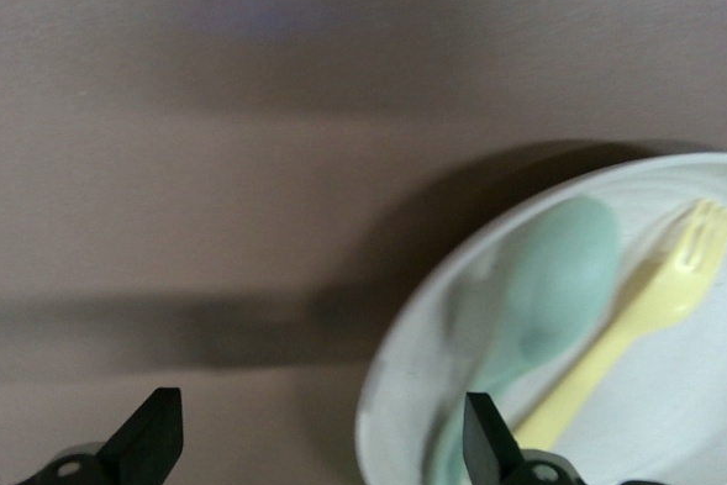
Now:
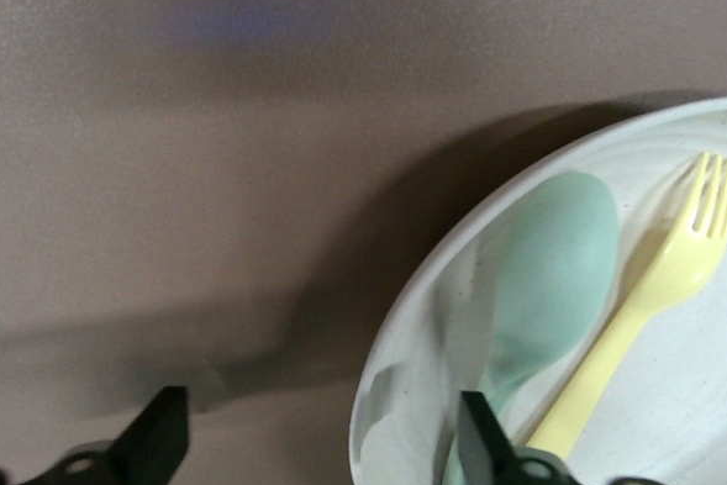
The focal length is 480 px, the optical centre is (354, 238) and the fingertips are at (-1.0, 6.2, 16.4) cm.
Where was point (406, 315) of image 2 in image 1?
[420, 307]
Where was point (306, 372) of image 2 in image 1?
[325, 346]
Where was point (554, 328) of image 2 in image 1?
[552, 332]
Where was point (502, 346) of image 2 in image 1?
[504, 343]
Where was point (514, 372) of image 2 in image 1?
[509, 367]
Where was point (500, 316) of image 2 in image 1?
[505, 317]
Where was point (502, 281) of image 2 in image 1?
[512, 285]
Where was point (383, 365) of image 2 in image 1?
[392, 352]
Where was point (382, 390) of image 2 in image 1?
[389, 373]
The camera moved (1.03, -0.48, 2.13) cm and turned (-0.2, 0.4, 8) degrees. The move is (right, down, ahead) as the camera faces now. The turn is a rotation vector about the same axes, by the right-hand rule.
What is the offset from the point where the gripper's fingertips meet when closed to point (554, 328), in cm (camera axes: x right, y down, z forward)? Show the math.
Match in image 1: (552, 332)
Lens distortion: small
Without the rotation = (552, 332) rotated by (0.2, -0.4, -8) degrees = (559, 302)
Shift in y = 302 - 328 = -26 px
Pixels from centre = 302 - 238 = 64 px
Depth = (focal length * move down - pixels from centre * move ahead) / shift = (480 * (-0.48) - 64 * 2.13) / (-26) = (-230.4 - 136.32) / (-26) = -366.72 / (-26) = 14.1 cm
Right of the camera = (x - centre x) * depth / focal length = (554 - 354) * 14.1 / 480 = 5.9 cm
Down from the camera = (y - centre y) * depth / focal length = (328 - 238) * 14.1 / 480 = 2.6 cm
Offset = (right, down, depth) - fingertips = (5.9, 2.6, 14.1) - (-1.0, 6.2, 16.4) = (6.9, -3.6, -2.3) cm
Between the fingers? no
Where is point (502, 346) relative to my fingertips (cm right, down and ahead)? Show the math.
Match in image 1: (504, 343)
Lens distortion: small
Without the rotation = (504, 343) rotated by (0.2, -0.4, -8) degrees = (513, 319)
Shift in y = 319 - 346 = -27 px
Pixels from centre = 319 - 238 = 81 px
Depth = (focal length * move down - pixels from centre * move ahead) / shift = (480 * (-0.48) - 81 * 2.13) / (-27) = (-230.4 - 172.53) / (-27) = -402.93 / (-27) = 14.9 cm
Right of the camera = (x - centre x) * depth / focal length = (502 - 354) * 14.9 / 480 = 4.6 cm
Down from the camera = (y - centre y) * depth / focal length = (346 - 238) * 14.9 / 480 = 3.4 cm
Offset = (right, down, depth) - fingertips = (4.6, 3.4, 14.9) - (-1.0, 6.2, 16.4) = (5.6, -2.8, -1.5) cm
Between the fingers? no
